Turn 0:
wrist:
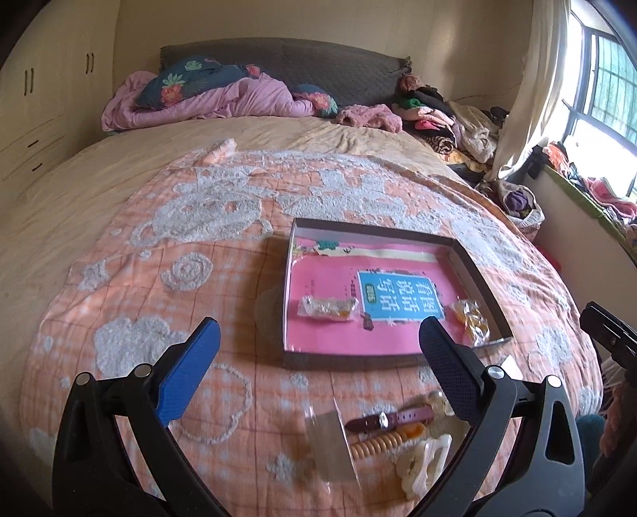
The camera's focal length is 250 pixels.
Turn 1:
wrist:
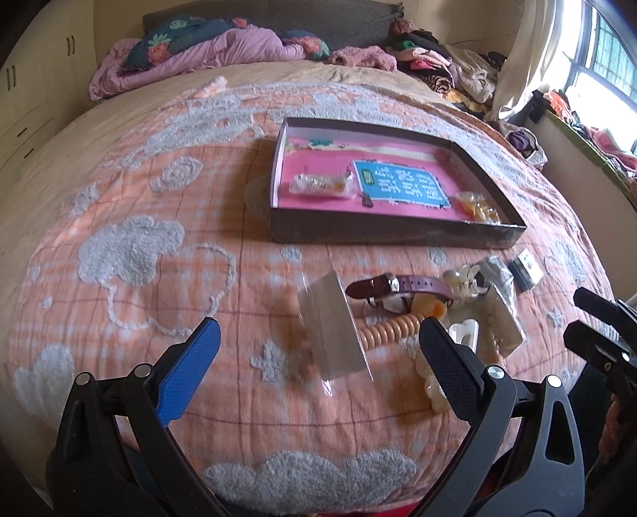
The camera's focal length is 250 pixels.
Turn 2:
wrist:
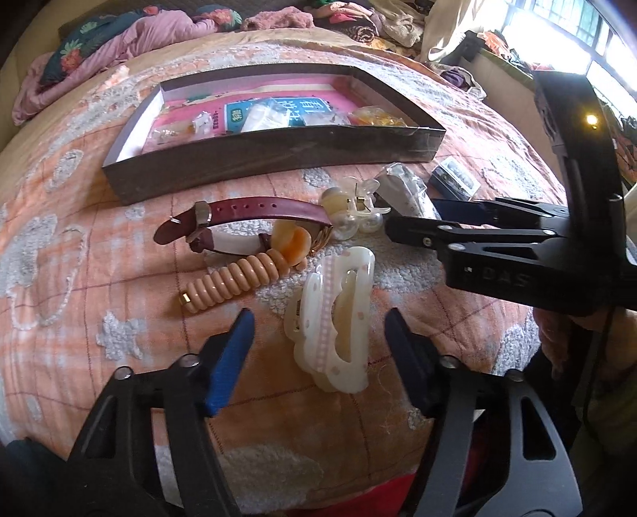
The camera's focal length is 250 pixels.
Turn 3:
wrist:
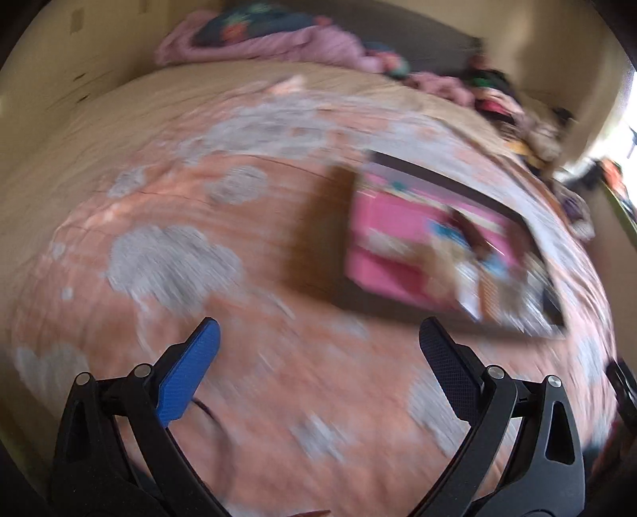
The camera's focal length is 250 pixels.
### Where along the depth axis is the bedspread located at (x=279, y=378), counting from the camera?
6.3 in or so.

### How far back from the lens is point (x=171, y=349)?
3.0 in from the camera.

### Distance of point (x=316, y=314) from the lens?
Approximately 7.6 in.

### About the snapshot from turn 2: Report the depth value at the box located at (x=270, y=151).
About 6.5 in.

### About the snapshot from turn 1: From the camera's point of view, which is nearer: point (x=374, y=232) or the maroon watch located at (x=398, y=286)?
The maroon watch located at (x=398, y=286) sits closer.

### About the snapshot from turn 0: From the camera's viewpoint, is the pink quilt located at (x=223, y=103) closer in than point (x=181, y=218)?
No

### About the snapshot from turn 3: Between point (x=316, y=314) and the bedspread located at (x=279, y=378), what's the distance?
I get 2.3 in.

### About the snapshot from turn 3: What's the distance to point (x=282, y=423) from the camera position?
About 5.6 in from the camera.

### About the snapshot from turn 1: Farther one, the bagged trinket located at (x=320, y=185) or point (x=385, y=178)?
Probably point (x=385, y=178).

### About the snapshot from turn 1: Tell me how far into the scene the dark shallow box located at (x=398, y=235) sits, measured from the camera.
Around 8.6 in.

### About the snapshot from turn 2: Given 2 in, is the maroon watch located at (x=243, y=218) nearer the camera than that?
No

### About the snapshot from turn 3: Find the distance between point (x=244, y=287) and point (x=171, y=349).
About 4.8 in.

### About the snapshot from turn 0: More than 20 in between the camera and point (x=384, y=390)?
No

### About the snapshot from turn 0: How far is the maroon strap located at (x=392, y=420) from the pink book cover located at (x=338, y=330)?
It's about 4.9 in.

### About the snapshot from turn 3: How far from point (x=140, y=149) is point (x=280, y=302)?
Best guess: 14.7 in.

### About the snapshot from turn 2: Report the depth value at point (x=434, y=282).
About 6.1 in from the camera.

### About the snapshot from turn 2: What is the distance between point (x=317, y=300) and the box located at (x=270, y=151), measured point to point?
Roughly 4.5 in.

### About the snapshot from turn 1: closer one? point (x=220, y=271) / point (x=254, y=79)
Point (x=220, y=271) is closer.

